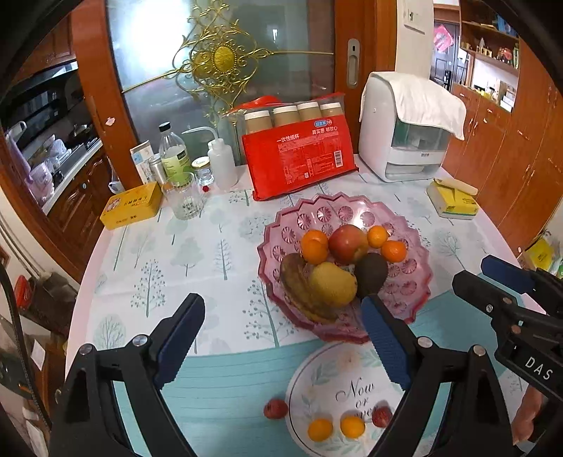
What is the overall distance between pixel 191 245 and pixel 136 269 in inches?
5.51

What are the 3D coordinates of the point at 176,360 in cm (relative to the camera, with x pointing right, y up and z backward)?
(-4.3, -5.1, -7.2)

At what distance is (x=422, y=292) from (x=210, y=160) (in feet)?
1.69

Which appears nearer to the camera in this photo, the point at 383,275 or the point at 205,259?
the point at 383,275

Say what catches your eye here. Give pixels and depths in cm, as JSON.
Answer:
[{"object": "worktop", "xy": [218, 397], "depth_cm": 23.7}]

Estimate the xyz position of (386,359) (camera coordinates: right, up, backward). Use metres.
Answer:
(0.046, -0.053, -0.075)

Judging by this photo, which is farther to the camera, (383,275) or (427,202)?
(427,202)

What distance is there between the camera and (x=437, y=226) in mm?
419

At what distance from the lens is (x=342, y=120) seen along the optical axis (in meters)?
0.46

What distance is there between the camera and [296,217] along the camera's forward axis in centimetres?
38.3

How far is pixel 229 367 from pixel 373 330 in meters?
0.26

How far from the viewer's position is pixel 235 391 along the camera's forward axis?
0.805 feet

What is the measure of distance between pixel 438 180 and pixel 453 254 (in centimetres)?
20.0

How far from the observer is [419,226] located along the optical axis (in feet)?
1.39

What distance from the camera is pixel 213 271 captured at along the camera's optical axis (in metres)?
0.38

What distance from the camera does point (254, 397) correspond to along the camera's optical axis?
0.24m

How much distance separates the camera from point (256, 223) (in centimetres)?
45.2

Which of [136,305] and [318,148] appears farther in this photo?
[318,148]
